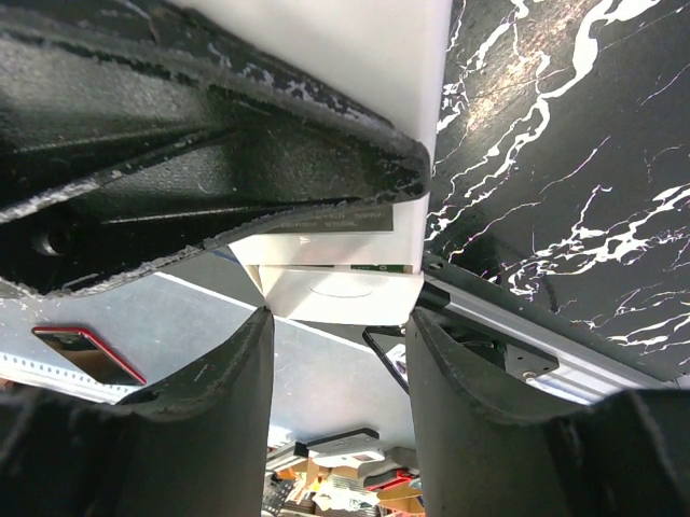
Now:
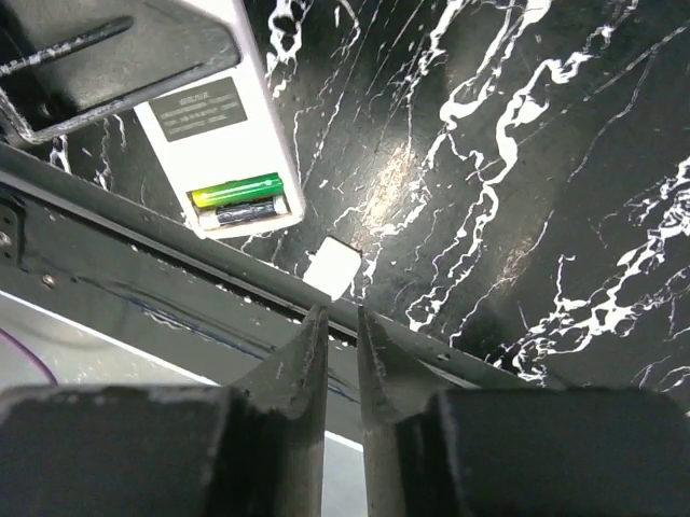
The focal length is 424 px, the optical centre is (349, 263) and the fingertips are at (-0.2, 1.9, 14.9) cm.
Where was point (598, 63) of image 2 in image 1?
out of view
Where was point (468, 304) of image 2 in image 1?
[479, 224]
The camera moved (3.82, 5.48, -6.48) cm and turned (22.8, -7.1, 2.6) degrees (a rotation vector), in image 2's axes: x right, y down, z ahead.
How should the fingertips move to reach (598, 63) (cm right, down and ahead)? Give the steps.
Match in image 1: out of view, so can't triangulate
Estimated depth ≈ 26.4 cm
Right of the camera ≈ 15.8 cm
Down from the camera ≈ -12.7 cm
From the fingertips = (right, down, depth) - fingertips = (15.8, -12.7, 26.4) - (-0.2, 1.9, 14.9) = (16.0, -14.6, 11.5) cm
Would the fingertips close on that exact spot? no
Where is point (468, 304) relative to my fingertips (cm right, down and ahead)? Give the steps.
Match in image 1: (479, 224)
Lens distortion: small
With the camera's turn undone = (479, 224) rotated by (-22.8, 7.1, -2.6) degrees = (549, 392)
Parallax in y = 392 - 304 = 88 px
Pixels from centre = 392 - 263 = 129 px
Depth = (focal length · move down - pixels from centre · move ahead) / parallax = (424 · 5.48 - 129 · (-6.48)) / 88 = (2323.52 - (-835.92)) / 88 = 3159.44 / 88 = 35.9 cm
Right of the camera = (x - centre x) · depth / focal length = (468 - 349) · 35.9 / 424 = 10.1 cm
Down from the camera = (y - centre y) · depth / focal length = (304 - 263) · 35.9 / 424 = 3.5 cm
From the fingertips = (right, down, depth) - fingertips = (10.1, 3.5, 35.9) - (-0.2, 1.9, 14.9) = (10.3, 1.6, 21.0) cm
Would the fingertips close on that exact spot? no
